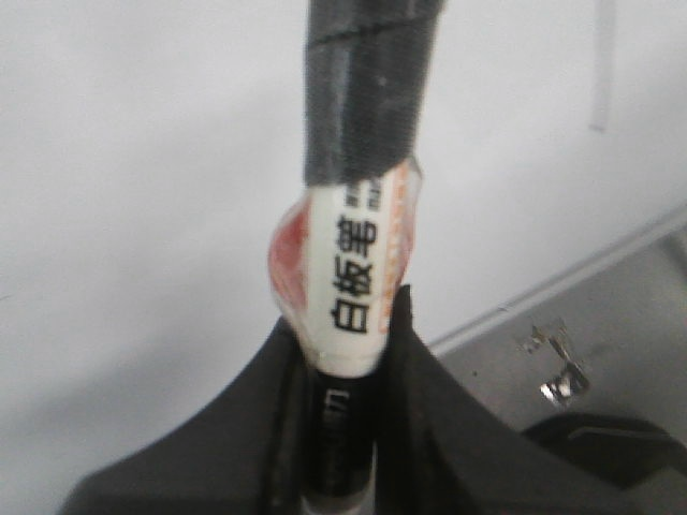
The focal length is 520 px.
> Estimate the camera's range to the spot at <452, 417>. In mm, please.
79 mm.
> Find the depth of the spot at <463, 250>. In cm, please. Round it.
25 cm, roughly.
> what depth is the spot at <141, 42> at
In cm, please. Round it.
It's roughly 16 cm from the lens.
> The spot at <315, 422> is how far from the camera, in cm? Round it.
About 10 cm.
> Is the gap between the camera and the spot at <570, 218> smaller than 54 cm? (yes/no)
Yes.
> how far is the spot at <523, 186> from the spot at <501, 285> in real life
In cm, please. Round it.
About 6 cm.
